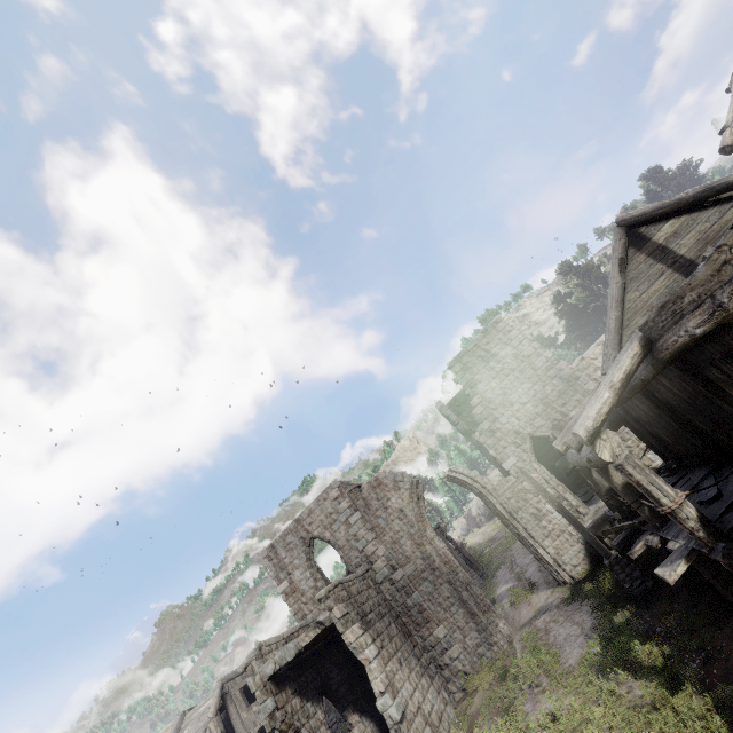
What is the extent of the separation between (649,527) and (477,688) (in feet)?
36.8

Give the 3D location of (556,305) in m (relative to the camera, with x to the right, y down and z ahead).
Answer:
(27.48, -8.88, 53.12)

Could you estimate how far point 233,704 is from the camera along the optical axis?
20.3 meters

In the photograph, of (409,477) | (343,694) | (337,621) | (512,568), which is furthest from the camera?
(512,568)

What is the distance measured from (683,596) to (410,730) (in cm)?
920

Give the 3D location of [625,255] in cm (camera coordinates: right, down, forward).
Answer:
(858, -366, 1212)

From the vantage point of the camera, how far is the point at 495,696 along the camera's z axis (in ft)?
43.0

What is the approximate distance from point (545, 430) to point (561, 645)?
879 cm

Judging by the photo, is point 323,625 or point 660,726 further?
point 323,625

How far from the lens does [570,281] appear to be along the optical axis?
50594 mm

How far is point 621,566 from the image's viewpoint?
1152cm

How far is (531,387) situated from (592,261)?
125 feet

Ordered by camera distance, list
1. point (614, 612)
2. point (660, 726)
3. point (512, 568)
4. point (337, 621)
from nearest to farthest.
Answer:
1. point (660, 726)
2. point (614, 612)
3. point (337, 621)
4. point (512, 568)

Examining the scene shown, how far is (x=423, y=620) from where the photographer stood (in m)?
16.7

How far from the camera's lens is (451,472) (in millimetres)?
18797

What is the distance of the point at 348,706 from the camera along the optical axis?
14992 millimetres

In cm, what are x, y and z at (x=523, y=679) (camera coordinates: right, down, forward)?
(514, 1023, 1197)

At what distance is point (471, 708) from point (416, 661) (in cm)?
242

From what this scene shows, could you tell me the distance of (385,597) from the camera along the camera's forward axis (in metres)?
17.4

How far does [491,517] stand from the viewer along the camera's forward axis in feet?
192

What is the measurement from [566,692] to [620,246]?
13501mm

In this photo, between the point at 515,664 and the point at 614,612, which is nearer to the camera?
the point at 614,612

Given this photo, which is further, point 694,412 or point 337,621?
point 337,621
